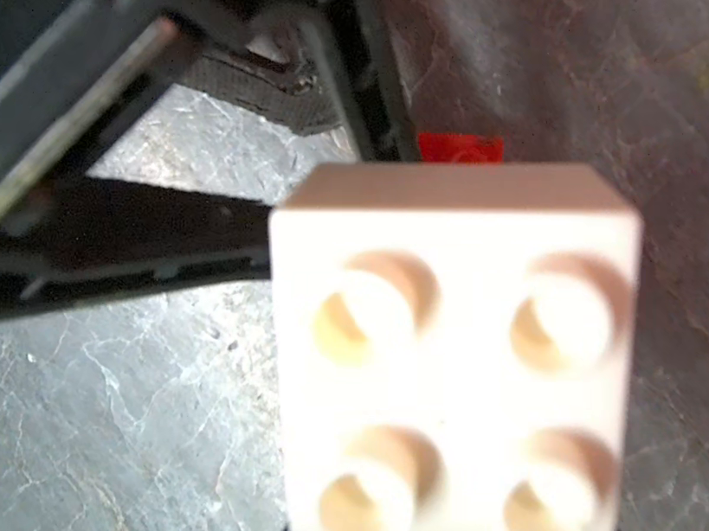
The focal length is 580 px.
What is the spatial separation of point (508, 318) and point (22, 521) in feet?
0.597

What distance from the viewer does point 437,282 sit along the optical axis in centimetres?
5.9

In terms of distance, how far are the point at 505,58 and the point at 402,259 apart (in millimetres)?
105

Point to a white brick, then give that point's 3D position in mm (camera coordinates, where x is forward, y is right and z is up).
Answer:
(455, 362), at (61, 11, -9)

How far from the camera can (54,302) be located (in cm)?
7.5

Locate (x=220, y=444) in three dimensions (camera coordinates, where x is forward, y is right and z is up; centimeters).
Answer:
(17.8, -3.5, -4.4)

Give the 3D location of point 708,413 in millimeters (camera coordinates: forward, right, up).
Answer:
(153, 96, -37)

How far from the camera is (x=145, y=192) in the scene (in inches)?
3.40

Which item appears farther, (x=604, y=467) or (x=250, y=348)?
(x=250, y=348)

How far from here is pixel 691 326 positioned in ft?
0.489

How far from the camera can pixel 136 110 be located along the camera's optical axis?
6.4cm

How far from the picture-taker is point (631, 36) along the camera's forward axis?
0.450 feet

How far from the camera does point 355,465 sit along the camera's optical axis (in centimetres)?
6.4

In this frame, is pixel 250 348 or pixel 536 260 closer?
pixel 536 260

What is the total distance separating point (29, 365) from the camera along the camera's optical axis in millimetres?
184

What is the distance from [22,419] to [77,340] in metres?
0.027

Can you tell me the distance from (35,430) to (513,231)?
0.564ft

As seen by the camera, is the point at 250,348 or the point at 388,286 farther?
the point at 250,348
